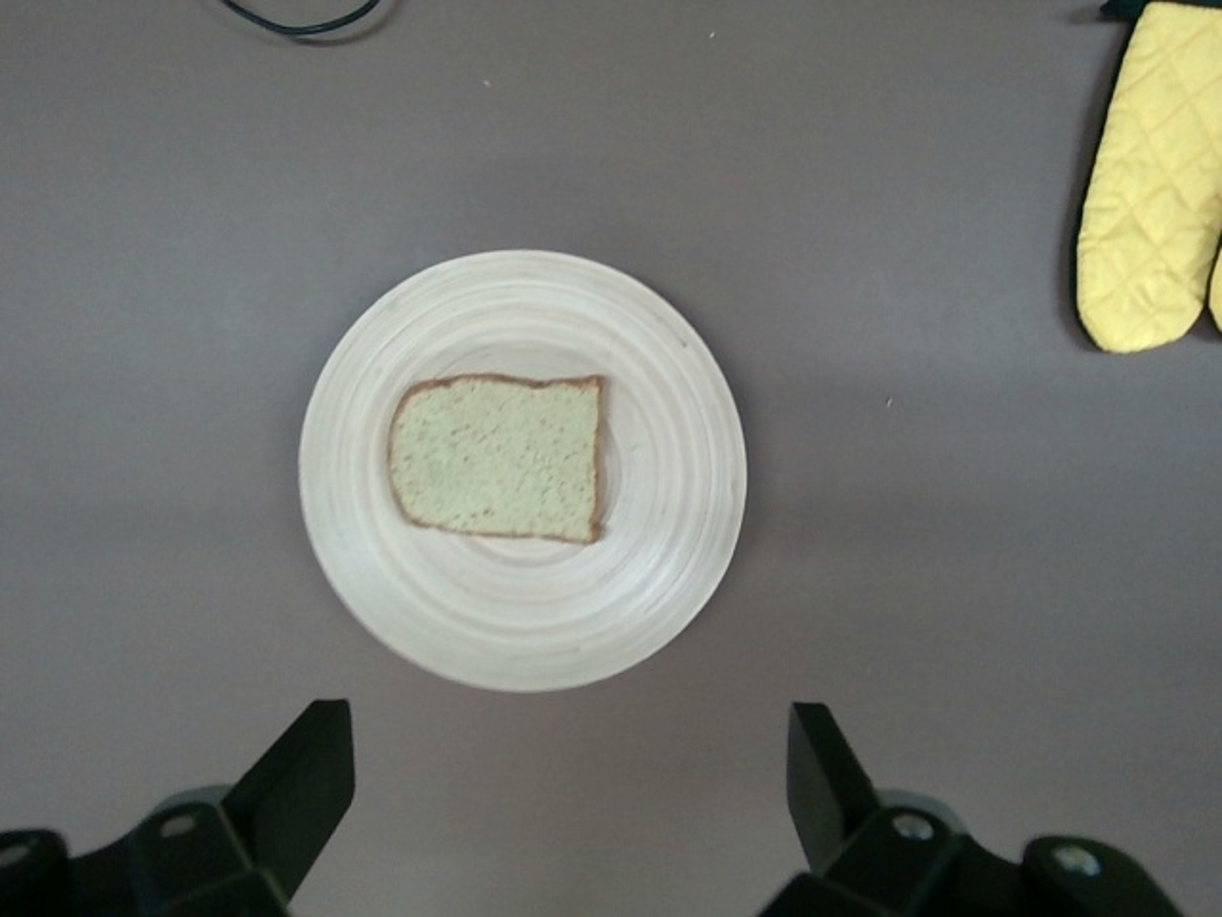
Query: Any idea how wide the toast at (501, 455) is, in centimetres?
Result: 14.4
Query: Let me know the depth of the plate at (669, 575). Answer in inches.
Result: 20.9
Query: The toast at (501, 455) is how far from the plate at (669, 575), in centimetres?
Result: 14.7
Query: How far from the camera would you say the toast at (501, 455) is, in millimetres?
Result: 505
